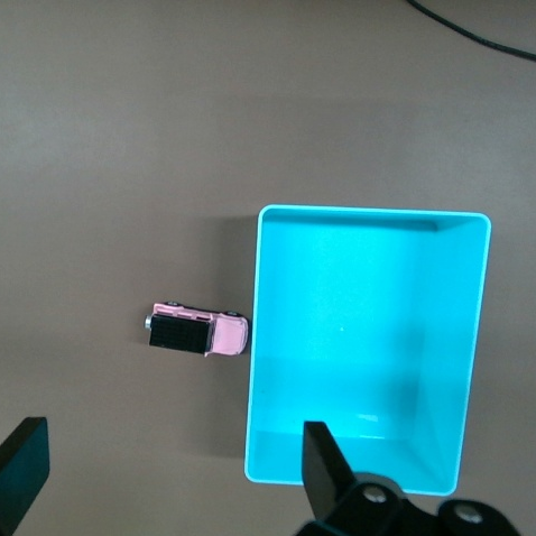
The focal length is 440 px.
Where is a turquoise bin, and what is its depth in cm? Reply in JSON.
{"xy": [368, 294], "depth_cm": 55.7}
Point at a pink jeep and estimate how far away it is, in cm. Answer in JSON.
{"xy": [181, 327], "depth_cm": 53.3}
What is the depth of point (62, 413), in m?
0.614
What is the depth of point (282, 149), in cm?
54.1
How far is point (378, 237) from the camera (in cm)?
54.7
